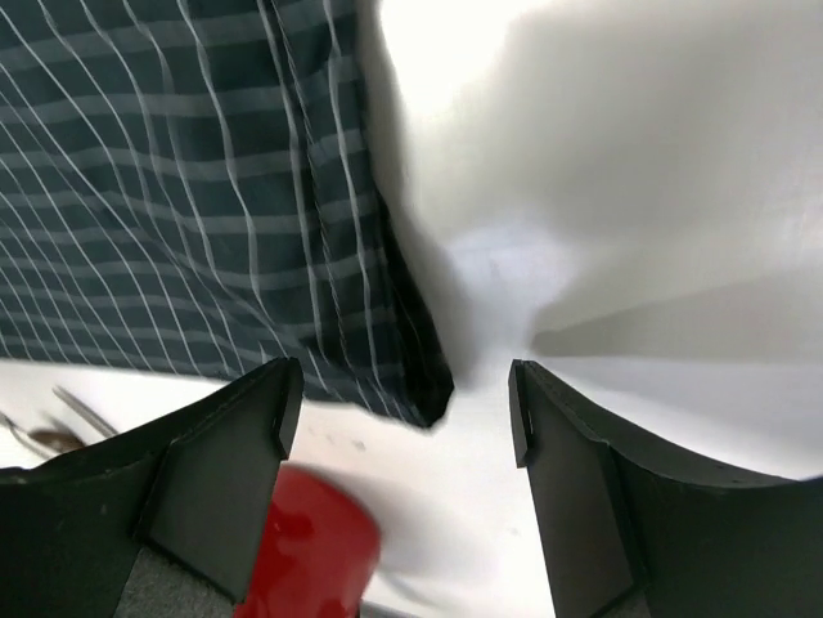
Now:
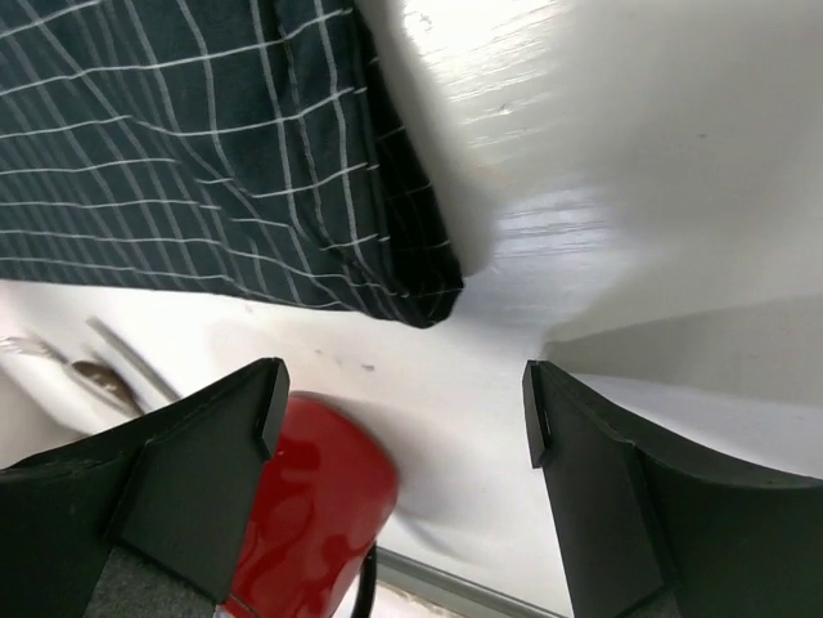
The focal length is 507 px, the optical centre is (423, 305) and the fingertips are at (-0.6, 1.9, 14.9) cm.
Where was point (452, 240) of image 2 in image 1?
[444, 350]
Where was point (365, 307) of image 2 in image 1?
[369, 406]
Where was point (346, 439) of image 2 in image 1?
[335, 508]
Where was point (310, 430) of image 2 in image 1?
[302, 502]
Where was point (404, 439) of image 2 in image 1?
[388, 504]
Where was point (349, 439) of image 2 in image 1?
[337, 508]
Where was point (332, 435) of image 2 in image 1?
[322, 505]
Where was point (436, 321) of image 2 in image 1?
[433, 421]
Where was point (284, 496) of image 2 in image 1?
[280, 567]
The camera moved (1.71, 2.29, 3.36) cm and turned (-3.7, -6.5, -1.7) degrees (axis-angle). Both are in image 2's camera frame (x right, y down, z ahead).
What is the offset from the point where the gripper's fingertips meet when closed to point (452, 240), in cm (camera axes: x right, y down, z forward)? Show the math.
In image 1: (444, 350)
Lens distortion: small
Corrected for the turn = (444, 350) rotated by (3.7, 6.5, 1.7) degrees = (501, 319)
Parallax in y = 319 − 240 = 79 px
Pixels from centre = 319 − 305 = 14 px
Depth = (focal length × move down − pixels from centre × move ahead) / parallax = (507 × 2.29 − 14 × 3.36) / 79 = (1161.03 − 47.04) / 79 = 1113.99 / 79 = 14.1 cm
Right of the camera = (x − centre x) × depth / focal length = (452 − 423) × 14.1 / 507 = 0.8 cm
Down from the camera = (y − centre y) × depth / focal length = (240 − 305) × 14.1 / 507 = -1.8 cm
Offset = (right, down, depth) − fingertips = (0.8, -1.8, 14.1) − (-0.6, 1.9, 14.9) = (1.4, -3.7, -0.8) cm
Would the fingertips close on that exact spot? no
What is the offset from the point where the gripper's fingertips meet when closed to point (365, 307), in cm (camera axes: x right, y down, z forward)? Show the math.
In image 1: (369, 406)
Lens distortion: small
Corrected for the turn = (369, 406) rotated by (3.7, 6.5, 1.7) degrees = (425, 371)
Parallax in y = 371 − 307 = 64 px
Pixels from centre = 371 − 305 = 66 px
Depth = (focal length × move down − pixels from centre × move ahead) / parallax = (507 × 2.29 − 66 × 3.36) / 64 = (1161.03 − 221.76) / 64 = 939.27 / 64 = 14.7 cm
Right of the camera = (x − centre x) × depth / focal length = (365 − 423) × 14.7 / 507 = -1.7 cm
Down from the camera = (y − centre y) × depth / focal length = (307 − 305) × 14.7 / 507 = 0.1 cm
Offset = (right, down, depth) − fingertips = (-1.7, 0.1, 14.7) − (-0.6, 1.9, 14.9) = (-1.1, -1.8, -0.2) cm
Would the fingertips close on that exact spot? maybe
